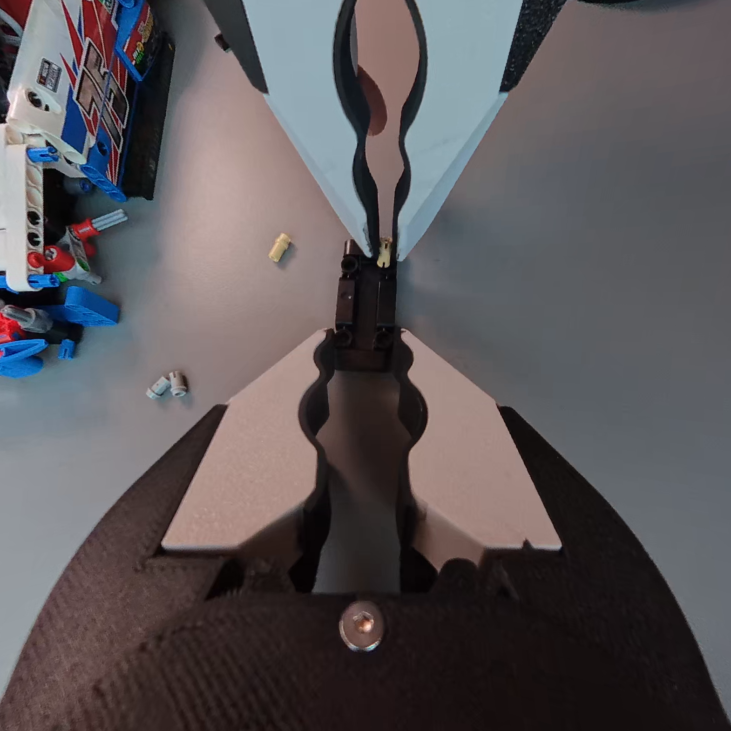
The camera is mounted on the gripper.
Question: What's the camera's distance to the spot at (6, 603)? I need it in inches. Round it. Tell me briefly.
Answer: 6 inches from the camera.

Question: Estimate how far the spot at (348, 526) lies from the spot at (482, 65) in the physical scene. I need it in inches. Round it. Tell me briefly.
Answer: Just about 6 inches.

Question: Find the depth of the small tan pin at (385, 255). I need it in inches. Round it. Answer in a sentence.
Answer: It's about 6 inches away.

Question: which one is more distant the spot at (700, 80) or the spot at (348, 526)
Answer in a sentence.
Answer: That's the spot at (700, 80).

Question: Find the depth of the loose tan pin at (280, 247). I need it in inches. Round it. Tell me briefly.
Answer: Roughly 7 inches from the viewpoint.

Question: The grey table at (619, 260) — depth? I need it in inches. Round it. Answer in a sentence.
Answer: I'd say 6 inches.

Question: From where this photo was taken, how far away is the spot at (130, 126)? I need it in inches. Round it. Tell me briefly.
Answer: Depth: 8 inches.

Question: Which one is more in the foreground, the spot at (482, 65) or the spot at (11, 465)? Answer in a sentence.
Answer: The spot at (482, 65) is in front.

